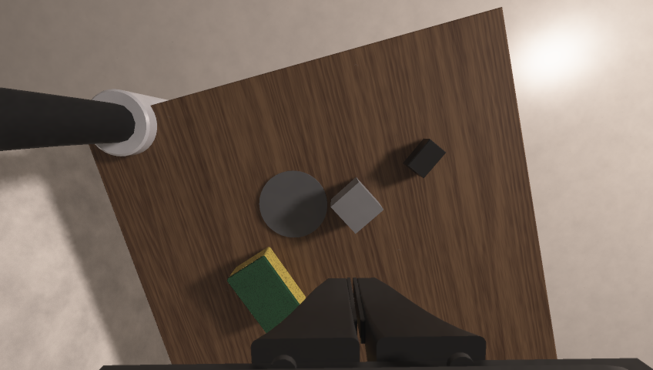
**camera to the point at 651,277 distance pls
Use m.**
About 1.154 m.

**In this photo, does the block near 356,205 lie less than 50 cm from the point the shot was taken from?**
Yes.

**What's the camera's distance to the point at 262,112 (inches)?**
About 16.6 in.

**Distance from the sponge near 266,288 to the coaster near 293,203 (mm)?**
About 124 mm.

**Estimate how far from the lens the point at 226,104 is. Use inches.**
About 16.6 in.

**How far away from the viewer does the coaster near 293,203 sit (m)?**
About 0.438 m.

